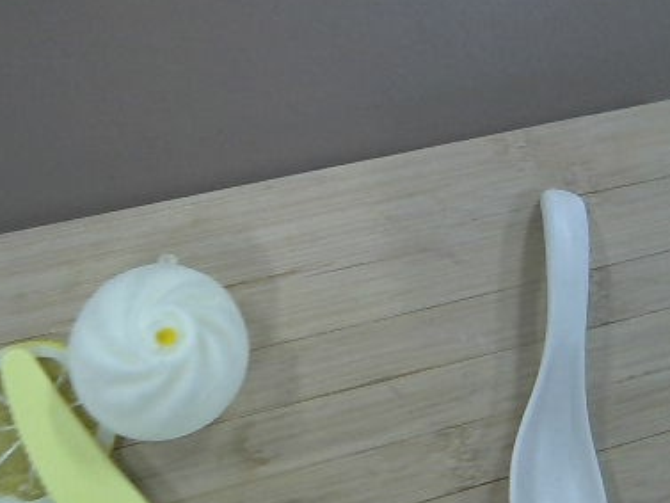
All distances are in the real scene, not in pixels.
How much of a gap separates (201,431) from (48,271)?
0.265 feet

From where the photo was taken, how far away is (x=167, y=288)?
0.272 m

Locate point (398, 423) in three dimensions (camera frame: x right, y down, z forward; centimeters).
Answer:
(2.3, 6.3, 30.6)

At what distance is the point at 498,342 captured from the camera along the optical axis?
32.1 centimetres

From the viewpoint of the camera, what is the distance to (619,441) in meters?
0.318

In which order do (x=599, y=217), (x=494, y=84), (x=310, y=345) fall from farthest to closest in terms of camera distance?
(x=494, y=84) → (x=599, y=217) → (x=310, y=345)

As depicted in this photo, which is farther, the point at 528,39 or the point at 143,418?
the point at 528,39

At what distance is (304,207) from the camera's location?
0.322m

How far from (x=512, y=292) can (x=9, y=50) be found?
22.6 cm

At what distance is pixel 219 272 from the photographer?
0.310 metres

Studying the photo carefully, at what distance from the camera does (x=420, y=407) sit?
30.9 centimetres

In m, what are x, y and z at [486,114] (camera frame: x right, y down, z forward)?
(0.066, -0.060, 0.361)

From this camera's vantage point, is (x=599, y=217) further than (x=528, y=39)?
No

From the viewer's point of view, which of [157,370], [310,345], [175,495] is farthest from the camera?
[310,345]

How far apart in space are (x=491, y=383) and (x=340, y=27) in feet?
0.541

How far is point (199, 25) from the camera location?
350 mm

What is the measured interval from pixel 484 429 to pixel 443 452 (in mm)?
18

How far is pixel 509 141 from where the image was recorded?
1.127ft

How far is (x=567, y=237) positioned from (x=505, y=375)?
0.058m

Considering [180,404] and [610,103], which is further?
[610,103]

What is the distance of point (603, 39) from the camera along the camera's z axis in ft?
1.246

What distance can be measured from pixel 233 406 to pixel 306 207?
0.081 meters

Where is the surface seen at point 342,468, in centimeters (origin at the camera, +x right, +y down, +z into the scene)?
(0.2, 7.8, 29.9)
